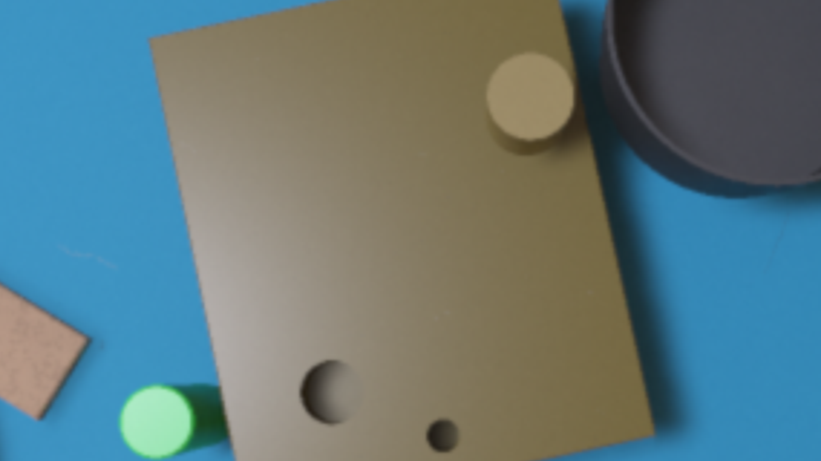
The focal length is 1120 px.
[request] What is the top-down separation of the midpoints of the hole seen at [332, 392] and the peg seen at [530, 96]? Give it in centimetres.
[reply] 10 centimeters
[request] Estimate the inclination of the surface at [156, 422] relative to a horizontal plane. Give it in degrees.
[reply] 0°
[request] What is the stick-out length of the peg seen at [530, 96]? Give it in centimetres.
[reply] 2 centimeters
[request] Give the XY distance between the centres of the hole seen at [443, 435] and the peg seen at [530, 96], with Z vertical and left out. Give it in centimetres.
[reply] 10 centimeters
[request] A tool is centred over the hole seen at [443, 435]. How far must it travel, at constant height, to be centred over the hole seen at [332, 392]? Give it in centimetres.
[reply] 4 centimeters
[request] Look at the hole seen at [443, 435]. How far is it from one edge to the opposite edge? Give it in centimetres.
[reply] 1 centimeter
